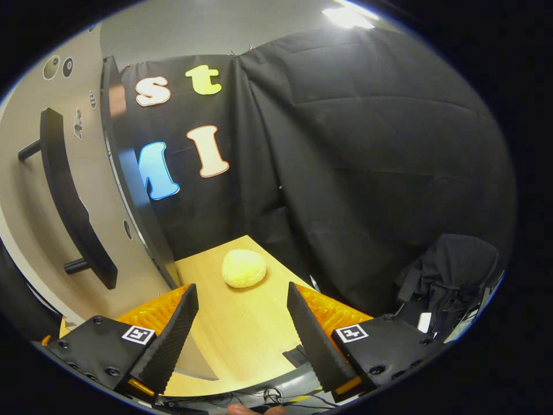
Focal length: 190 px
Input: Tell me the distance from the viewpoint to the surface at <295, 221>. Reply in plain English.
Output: 985 mm or so.
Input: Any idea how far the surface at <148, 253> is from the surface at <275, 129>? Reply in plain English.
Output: That's roughly 856 mm.
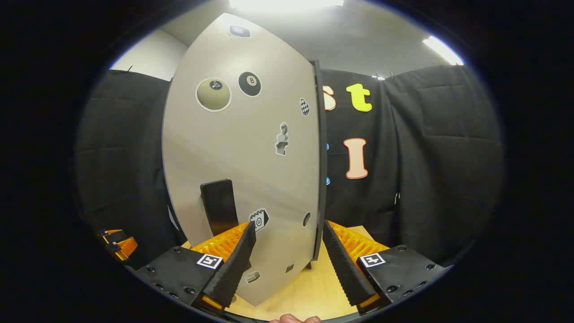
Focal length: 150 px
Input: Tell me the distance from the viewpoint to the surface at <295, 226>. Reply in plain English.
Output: 318 mm or so.
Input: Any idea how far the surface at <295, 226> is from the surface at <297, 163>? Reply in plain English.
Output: That's roughly 172 mm.
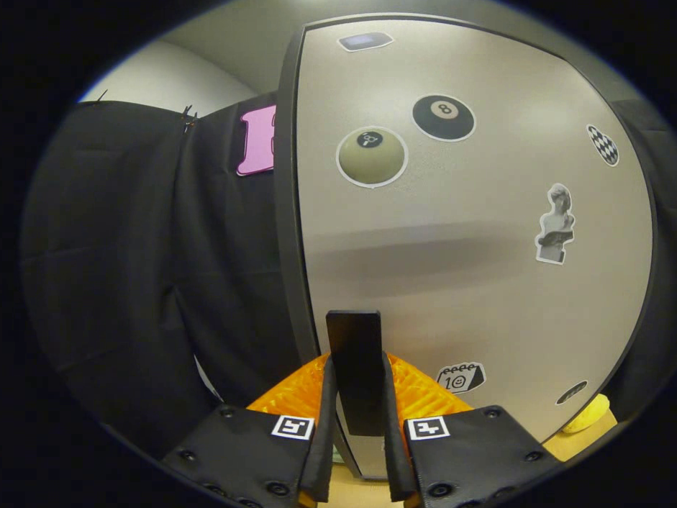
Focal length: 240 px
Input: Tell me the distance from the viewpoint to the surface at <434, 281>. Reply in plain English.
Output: 130 mm or so.
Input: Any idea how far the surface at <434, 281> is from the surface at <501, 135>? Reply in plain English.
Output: That's roughly 127 mm.
